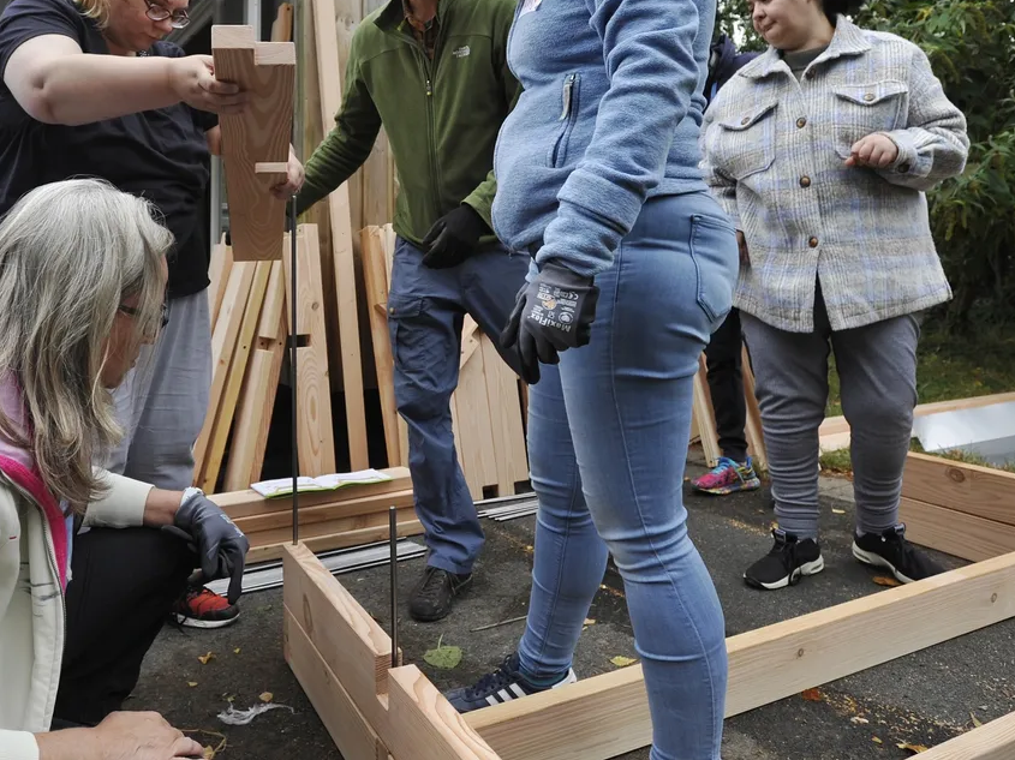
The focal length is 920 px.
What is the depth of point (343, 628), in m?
1.95
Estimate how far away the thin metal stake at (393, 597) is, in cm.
165.6
